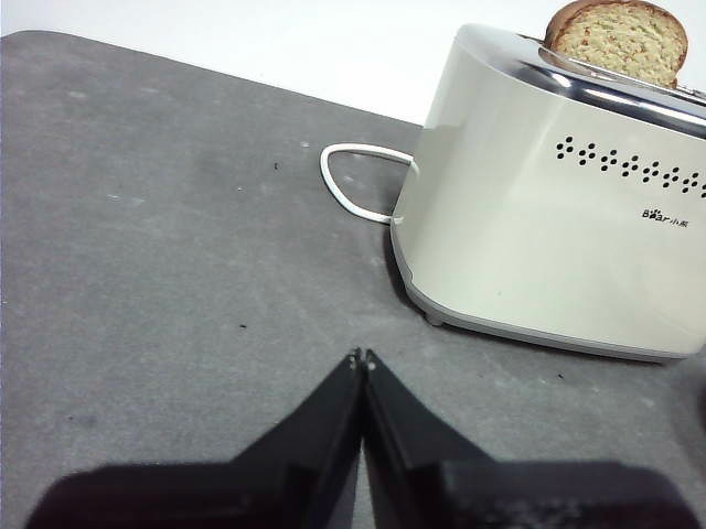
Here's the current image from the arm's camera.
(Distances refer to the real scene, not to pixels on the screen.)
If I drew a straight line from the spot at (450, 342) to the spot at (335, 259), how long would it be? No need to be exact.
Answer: 11 centimeters.
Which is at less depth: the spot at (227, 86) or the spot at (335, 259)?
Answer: The spot at (335, 259).
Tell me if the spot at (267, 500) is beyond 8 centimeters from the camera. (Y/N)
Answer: N.
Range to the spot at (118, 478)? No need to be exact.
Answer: 6 centimeters.
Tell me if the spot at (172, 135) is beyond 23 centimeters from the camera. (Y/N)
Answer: Y.
